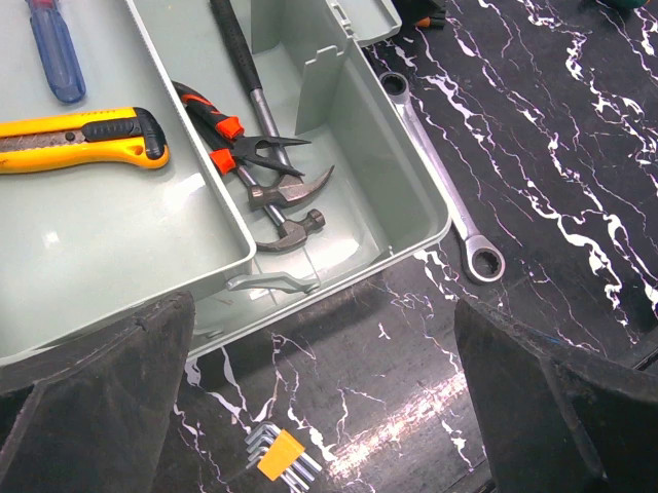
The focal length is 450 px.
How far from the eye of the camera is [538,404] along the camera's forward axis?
91 mm

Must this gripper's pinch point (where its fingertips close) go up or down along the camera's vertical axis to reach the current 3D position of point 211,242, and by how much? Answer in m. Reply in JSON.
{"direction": "up", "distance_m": 0.021}

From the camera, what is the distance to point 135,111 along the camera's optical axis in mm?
258

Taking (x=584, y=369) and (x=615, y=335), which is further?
(x=615, y=335)

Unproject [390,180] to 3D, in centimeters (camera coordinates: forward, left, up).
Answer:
(35.2, -4.8, 5.2)

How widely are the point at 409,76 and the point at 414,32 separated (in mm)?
58

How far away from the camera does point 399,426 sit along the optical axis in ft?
1.18

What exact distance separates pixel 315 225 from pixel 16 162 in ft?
0.71

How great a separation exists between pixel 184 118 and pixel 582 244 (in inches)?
15.05

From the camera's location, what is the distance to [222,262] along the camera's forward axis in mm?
248

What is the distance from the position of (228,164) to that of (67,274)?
0.566 feet

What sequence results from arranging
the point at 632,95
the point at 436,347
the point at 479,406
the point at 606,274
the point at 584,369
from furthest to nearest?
the point at 632,95 > the point at 606,274 > the point at 436,347 > the point at 479,406 > the point at 584,369

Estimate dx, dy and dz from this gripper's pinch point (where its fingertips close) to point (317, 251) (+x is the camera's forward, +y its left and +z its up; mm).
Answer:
(239, 8, 15)

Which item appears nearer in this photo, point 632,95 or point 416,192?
point 416,192

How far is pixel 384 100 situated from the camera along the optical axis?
0.32 metres

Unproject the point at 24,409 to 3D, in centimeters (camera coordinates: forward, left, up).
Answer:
(6.8, 4.7, -2.5)

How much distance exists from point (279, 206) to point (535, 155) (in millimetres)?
269

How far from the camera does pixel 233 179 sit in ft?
1.30

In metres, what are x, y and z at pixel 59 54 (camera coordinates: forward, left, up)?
(0.264, 0.161, 0.115)

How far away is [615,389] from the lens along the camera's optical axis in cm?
7.1

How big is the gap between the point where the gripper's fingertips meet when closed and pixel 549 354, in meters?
0.07

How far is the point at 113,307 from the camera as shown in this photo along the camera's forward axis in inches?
9.39

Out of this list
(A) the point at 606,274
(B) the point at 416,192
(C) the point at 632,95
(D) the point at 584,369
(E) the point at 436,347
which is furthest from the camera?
(C) the point at 632,95

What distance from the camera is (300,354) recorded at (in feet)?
1.21

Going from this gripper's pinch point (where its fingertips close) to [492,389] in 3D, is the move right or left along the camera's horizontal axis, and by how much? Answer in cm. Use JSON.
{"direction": "right", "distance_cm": 4.5}

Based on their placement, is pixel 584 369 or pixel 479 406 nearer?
pixel 584 369

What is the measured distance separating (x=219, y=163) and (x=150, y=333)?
0.28 meters
